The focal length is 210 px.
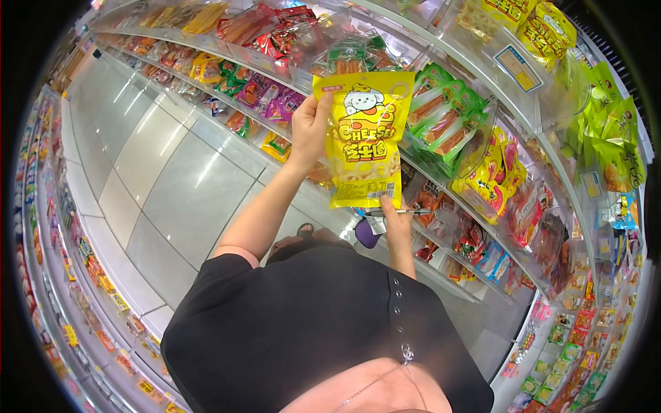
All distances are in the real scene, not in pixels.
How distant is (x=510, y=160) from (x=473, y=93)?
0.721 ft

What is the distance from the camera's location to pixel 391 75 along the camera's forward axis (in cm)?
24.3

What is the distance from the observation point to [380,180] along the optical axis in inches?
14.12

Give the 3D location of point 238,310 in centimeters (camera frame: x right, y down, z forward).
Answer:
(-8.2, 8.2, 14.8)

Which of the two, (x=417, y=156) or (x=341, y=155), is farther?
(x=417, y=156)

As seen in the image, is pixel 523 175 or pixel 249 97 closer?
pixel 523 175

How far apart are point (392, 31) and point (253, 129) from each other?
0.777m

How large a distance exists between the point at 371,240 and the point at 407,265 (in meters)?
0.190

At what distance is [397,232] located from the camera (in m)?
0.395

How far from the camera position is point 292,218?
131.5 cm

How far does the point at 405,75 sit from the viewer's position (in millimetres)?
242

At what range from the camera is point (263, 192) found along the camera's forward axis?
0.317 metres

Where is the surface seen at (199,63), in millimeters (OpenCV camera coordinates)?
(-656, -704, 655)

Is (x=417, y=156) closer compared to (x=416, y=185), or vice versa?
(x=417, y=156)

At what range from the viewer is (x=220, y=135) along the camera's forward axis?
1281mm

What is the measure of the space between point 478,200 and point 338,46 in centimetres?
54.5

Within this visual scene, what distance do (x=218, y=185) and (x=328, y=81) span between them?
1362 millimetres

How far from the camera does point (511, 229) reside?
1.619ft

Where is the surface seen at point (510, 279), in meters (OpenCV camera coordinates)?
(0.916, 0.359, 0.793)

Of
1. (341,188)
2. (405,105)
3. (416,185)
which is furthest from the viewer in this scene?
(416,185)

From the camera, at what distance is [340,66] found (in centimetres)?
44.4

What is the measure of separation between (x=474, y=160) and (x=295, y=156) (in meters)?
0.451

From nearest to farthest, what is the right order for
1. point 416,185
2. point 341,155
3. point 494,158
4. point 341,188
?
1. point 341,155
2. point 341,188
3. point 494,158
4. point 416,185
